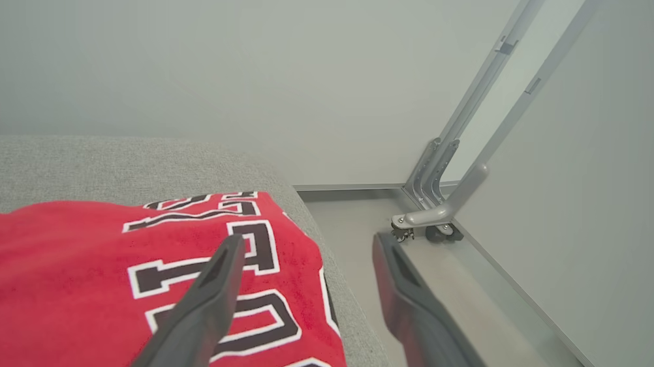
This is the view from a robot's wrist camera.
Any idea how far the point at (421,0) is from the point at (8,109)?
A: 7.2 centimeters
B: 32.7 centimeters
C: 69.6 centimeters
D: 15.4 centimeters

C: 69.6 centimeters

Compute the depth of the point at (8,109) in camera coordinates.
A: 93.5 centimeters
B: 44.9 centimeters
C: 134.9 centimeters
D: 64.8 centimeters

B: 44.9 centimeters

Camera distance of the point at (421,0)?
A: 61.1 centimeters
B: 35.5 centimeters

A: 61.1 centimeters

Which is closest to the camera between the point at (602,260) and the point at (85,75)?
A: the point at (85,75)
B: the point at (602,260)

A: the point at (85,75)

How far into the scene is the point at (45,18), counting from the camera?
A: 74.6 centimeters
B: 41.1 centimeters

B: 41.1 centimeters

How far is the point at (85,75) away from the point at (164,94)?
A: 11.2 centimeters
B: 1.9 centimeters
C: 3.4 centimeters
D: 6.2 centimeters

A: 11.2 centimeters

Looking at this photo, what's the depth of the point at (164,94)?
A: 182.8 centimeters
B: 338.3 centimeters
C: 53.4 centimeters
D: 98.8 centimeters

C: 53.4 centimeters

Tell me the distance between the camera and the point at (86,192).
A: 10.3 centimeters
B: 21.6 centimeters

B: 21.6 centimeters

